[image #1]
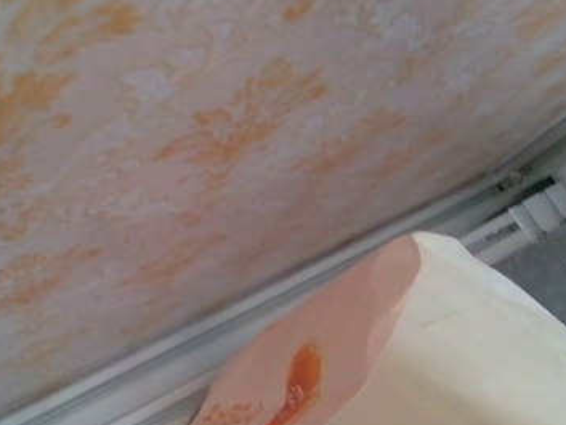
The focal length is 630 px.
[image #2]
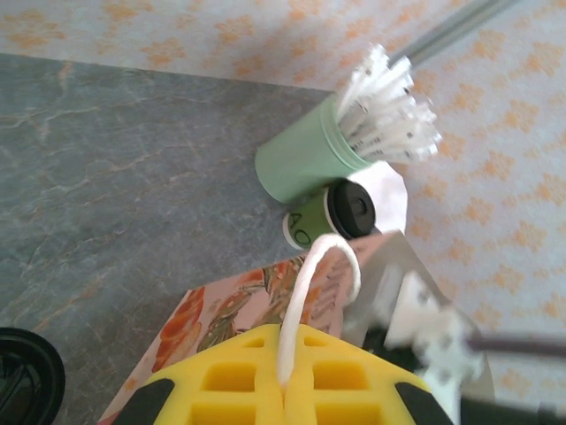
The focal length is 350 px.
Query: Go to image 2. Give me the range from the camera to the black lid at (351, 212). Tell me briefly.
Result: The black lid at (351, 212) sits about 44.2 cm away.
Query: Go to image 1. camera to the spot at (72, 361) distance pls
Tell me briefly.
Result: Around 37.5 cm.
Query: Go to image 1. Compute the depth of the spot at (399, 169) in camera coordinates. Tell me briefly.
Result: Roughly 38.1 cm.
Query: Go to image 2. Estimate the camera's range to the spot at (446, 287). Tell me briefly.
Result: Roughly 76.0 cm.
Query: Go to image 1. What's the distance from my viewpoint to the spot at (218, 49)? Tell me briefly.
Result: It's roughly 14.4 cm from the lens.
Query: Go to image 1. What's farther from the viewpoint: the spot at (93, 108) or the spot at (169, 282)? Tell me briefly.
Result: I'd go with the spot at (169, 282).
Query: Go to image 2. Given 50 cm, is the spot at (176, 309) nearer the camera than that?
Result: yep
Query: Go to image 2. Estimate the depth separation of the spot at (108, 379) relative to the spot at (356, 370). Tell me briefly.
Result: My estimate is 24.7 cm.
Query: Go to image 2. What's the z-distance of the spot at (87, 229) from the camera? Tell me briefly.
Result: 34.3 cm from the camera.
